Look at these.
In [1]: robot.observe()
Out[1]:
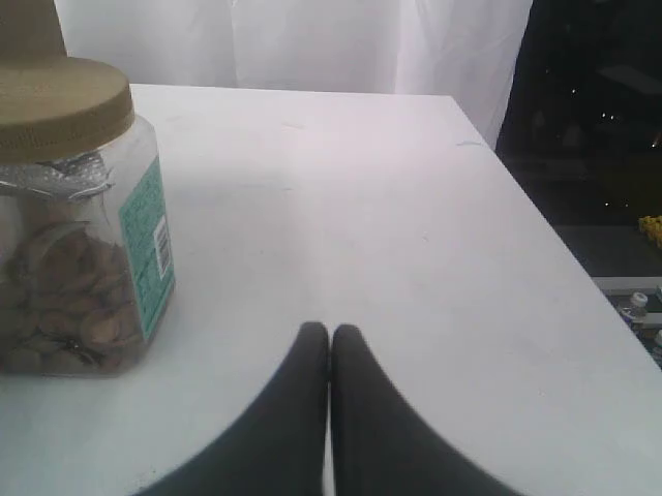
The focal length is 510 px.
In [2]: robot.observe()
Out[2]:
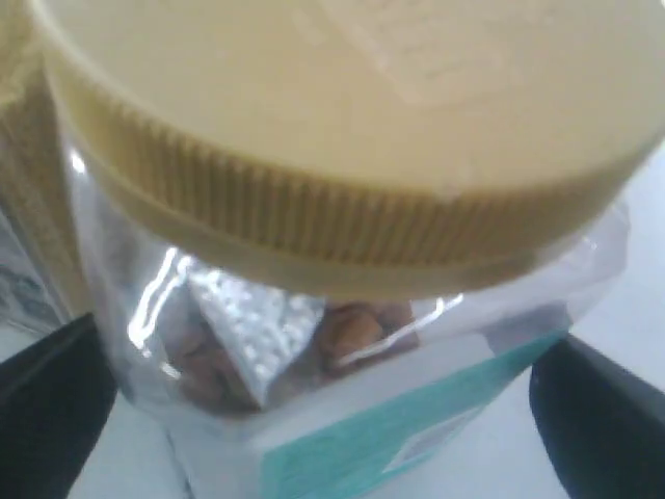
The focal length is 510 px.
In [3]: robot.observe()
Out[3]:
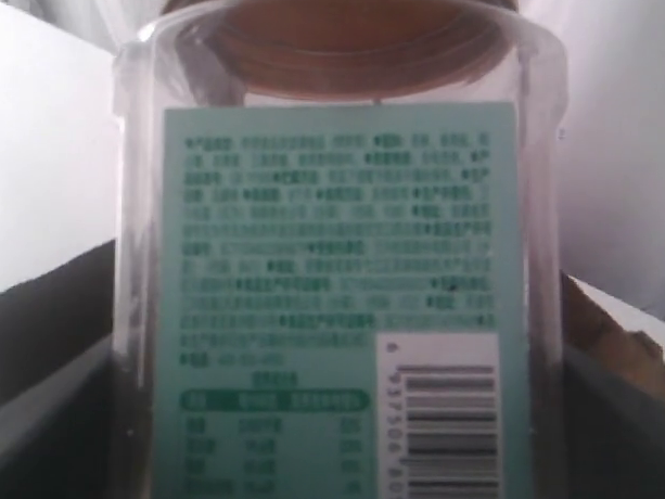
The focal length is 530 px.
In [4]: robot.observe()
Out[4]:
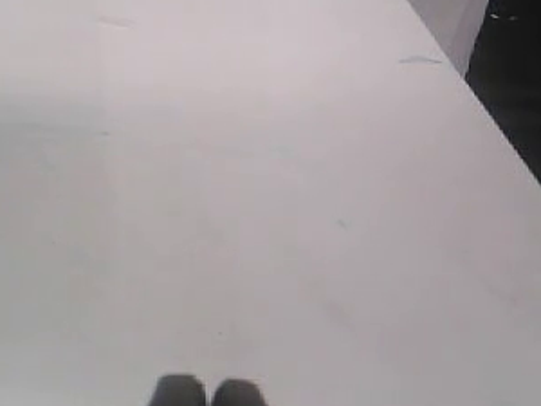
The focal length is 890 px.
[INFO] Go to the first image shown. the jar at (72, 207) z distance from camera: 24.3 cm
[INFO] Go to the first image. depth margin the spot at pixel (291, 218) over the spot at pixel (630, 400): 14.6 cm
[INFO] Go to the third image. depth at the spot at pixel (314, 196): 7.1 cm
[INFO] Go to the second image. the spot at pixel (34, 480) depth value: 8.9 cm
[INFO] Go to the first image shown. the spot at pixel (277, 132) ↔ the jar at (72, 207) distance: 37.8 cm
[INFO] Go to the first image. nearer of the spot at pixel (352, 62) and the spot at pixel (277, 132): the spot at pixel (277, 132)
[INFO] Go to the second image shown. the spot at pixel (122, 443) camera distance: 18.0 cm
